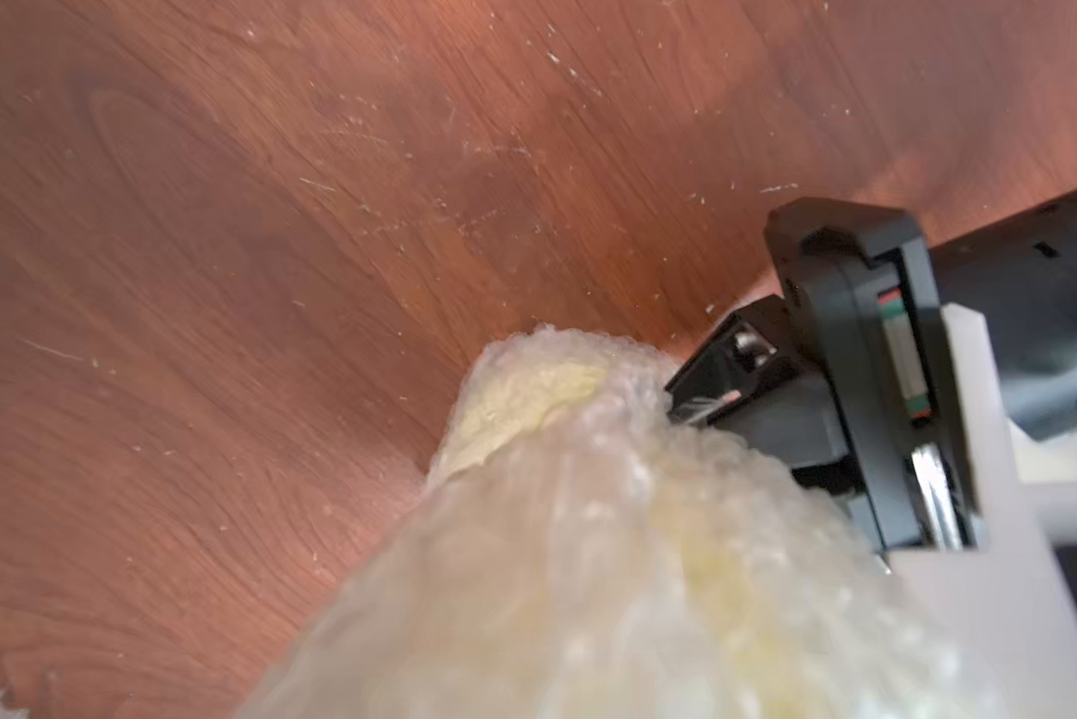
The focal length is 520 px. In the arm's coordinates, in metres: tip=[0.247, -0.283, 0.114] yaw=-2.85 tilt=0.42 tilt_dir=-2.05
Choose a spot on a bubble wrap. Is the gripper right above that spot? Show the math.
Bubble wrap: at (614, 582)
Spot straight below the gripper: (515, 386)
Error right in the image ≈ -0.004 m
Error up in the image ≈ 0.017 m (as if seen from straight overhead; perspective puts the point's pixel below the landing spot)
Image right, in the arm's axes = (cos(yaw), sin(yaw)) = (cos(-2.85), sin(-2.85)) = (-0.958, -0.287)
Image up, in the arm's axes = (-sin(yaw), cos(yaw)) = (0.287, -0.958)
Move = error right · image right + error up · image up = -0.004 · (-0.958, -0.287) + 0.017 · (0.287, -0.958) = (0.009, -0.015) m
Goal = tip + move = (0.247, -0.283) + (0.009, -0.015) = (0.256, -0.298) m
Distance to move = √(0.009² + (-0.015)²) = 0.017 m
Lined up (within 0.02 m)? 0.017 < 0.02, so yes
